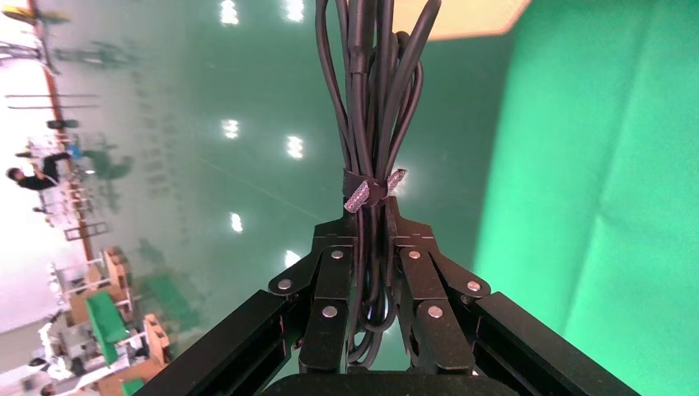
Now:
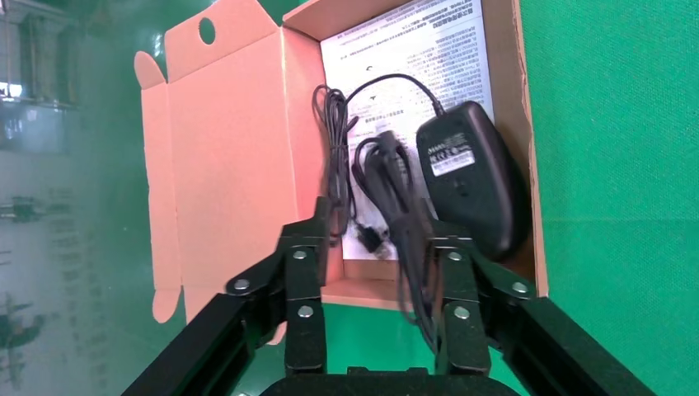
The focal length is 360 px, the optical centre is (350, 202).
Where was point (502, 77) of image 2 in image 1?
out of view
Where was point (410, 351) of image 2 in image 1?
[633, 49]
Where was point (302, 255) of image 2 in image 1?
on the gripper
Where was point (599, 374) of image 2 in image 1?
on the gripper
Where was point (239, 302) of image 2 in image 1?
on the gripper
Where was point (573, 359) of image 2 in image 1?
on the gripper
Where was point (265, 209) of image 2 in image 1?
out of view
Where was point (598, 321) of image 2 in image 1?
out of view
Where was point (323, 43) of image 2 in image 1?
out of view
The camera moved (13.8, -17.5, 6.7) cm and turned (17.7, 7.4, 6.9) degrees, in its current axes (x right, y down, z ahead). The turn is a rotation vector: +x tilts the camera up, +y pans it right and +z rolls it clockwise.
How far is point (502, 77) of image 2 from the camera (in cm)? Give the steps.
In image 1: out of view, so can't triangulate
Depth by eye ≈ 23.7 cm
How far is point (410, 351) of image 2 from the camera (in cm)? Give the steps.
In image 1: (633, 49)
Lens distortion: small
Corrected for the turn = (633, 49) rotated by (-17.7, -7.4, -6.9) degrees = (535, 151)
Disparity in y = 151 − 351 = -200 px
Pixels from centre = 151 − 202 = -51 px
Depth = (focal length × move down − pixels from centre × move ahead) / disparity = (360 × (-17.5) − (-51) × 6.7) / (-200) = (-6300 − (-341.7)) / (-200) = -5958.3 / (-200) = 29.8 cm
